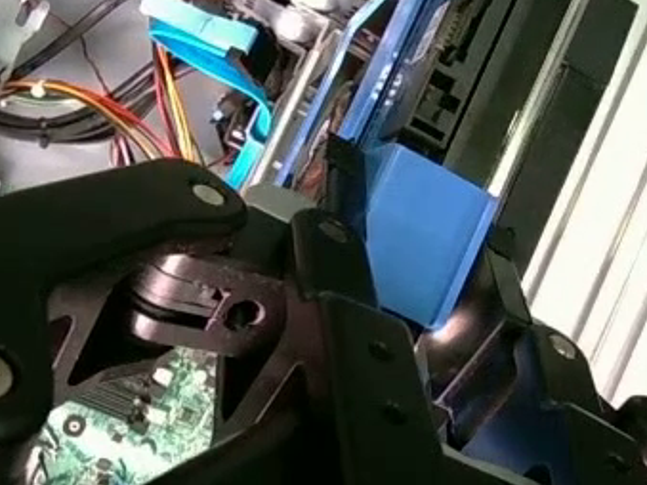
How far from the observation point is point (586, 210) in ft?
1.577

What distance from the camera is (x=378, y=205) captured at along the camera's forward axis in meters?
0.135

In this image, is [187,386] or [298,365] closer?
[298,365]

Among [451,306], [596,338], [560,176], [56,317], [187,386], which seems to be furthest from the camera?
[596,338]

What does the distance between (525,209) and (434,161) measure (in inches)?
5.75

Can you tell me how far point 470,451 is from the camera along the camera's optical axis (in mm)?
122

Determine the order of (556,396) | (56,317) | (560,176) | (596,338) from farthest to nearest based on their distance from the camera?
(596,338) → (560,176) → (556,396) → (56,317)

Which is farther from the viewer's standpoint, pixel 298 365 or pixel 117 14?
pixel 117 14

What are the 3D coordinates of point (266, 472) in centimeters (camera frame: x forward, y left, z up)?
(7.8, 0.6, -2.4)

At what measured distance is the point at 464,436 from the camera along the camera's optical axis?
4.95 inches

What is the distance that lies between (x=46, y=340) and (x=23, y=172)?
0.363m

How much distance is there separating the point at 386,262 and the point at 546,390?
3.7cm

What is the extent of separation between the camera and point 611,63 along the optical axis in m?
0.287

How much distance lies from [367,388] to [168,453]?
0.355m

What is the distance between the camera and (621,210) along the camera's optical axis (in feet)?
1.589

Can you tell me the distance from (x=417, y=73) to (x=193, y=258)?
0.213 feet

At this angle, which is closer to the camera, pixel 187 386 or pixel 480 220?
pixel 480 220

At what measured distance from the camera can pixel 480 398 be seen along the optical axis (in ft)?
0.413

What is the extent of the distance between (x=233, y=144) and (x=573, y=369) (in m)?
0.310

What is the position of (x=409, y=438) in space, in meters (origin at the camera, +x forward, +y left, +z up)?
(0.080, -0.009, -0.021)

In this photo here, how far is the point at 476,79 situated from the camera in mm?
144

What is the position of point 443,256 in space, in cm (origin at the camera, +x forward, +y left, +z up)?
(13.6, -2.2, -0.3)

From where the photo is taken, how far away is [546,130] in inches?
11.10
